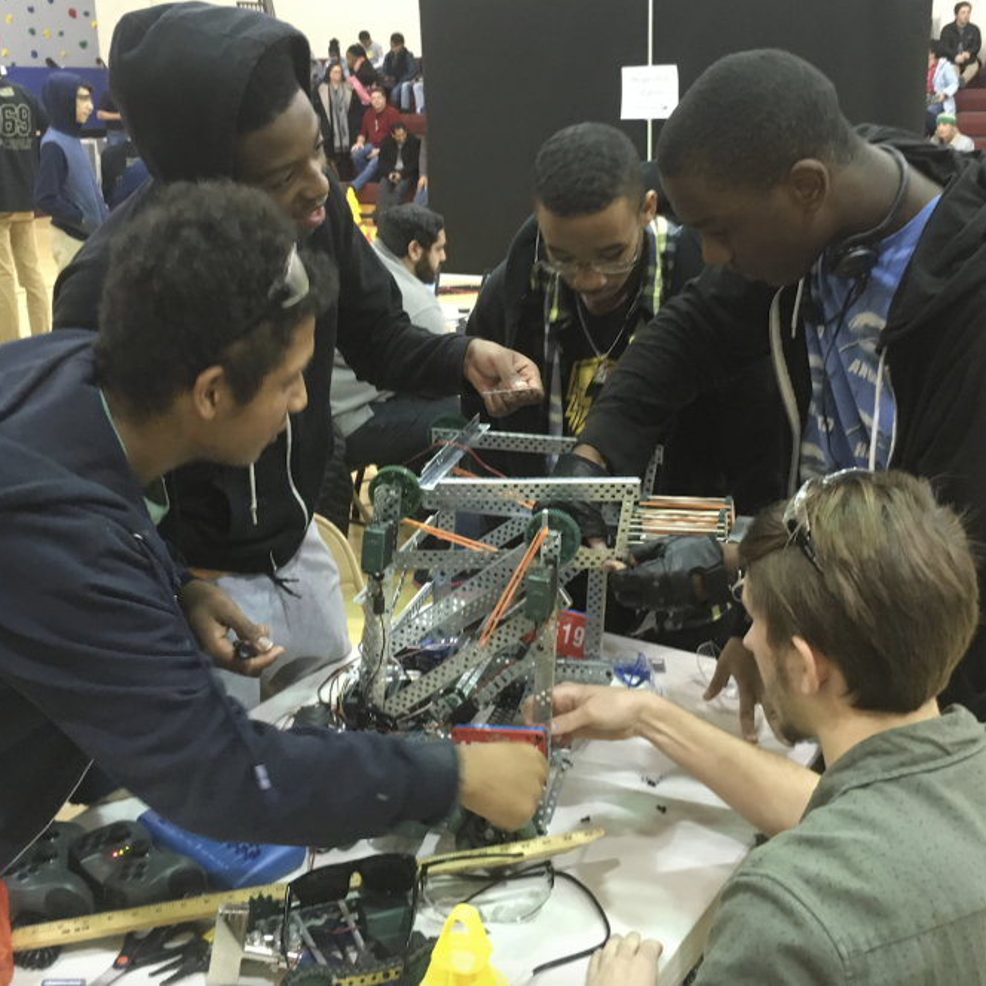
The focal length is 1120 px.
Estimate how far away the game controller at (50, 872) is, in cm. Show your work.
Edge pixels: (55, 821), (55, 919)
True size ≈ 11.1 cm
Size in the image = 919 - 821 = 98 px
Depth = focal length × true size / size in the image = 1120 × 11.1 / 98 = 126.9 cm
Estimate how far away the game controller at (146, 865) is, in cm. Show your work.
Edge pixels: (70, 846), (207, 889)
True size ≈ 16.3 cm
Size in the image = √((207 - 70)² + (889 - 846)²) = 144 px
Depth = focal length × true size / size in the image = 1120 × 16.3 / 144 = 126.8 cm
